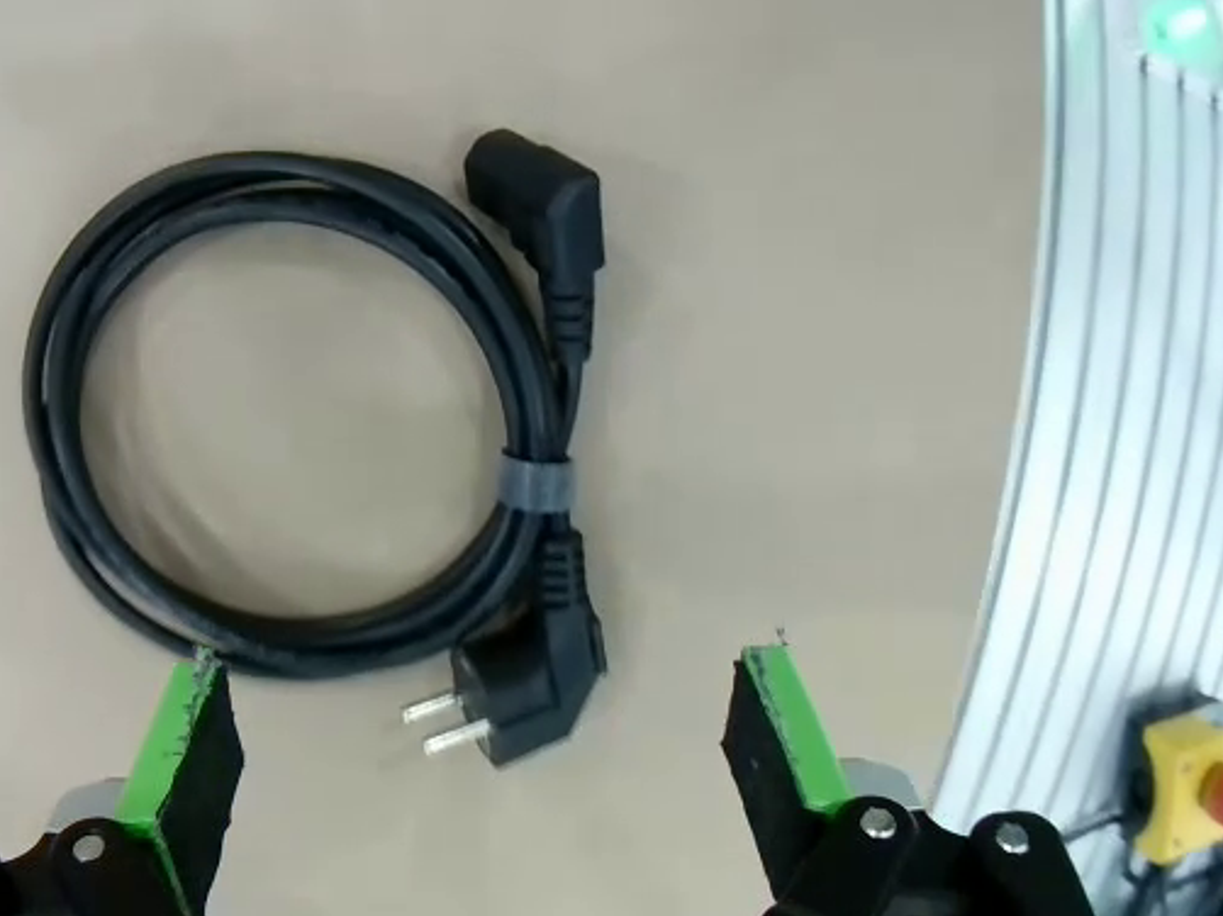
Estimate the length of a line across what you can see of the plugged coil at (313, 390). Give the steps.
Actual size ≈ 14.2 cm
Opposite edges: (312, 155), (315, 677)
Size in pixels = √((315 − 312)² + (677 − 155)²) = 522 px
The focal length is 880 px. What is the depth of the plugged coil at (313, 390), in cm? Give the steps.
Distance = focal length × actual size / size in pixels = 880 × 14.2 / 522 = 23.9 cm
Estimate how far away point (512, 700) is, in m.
0.231
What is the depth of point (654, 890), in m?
0.276
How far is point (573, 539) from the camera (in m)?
0.231
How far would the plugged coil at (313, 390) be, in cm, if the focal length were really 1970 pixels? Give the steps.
Distance = focal length × actual size / size in pixels = 1970 × 14.2 / 522 = 53.6 cm
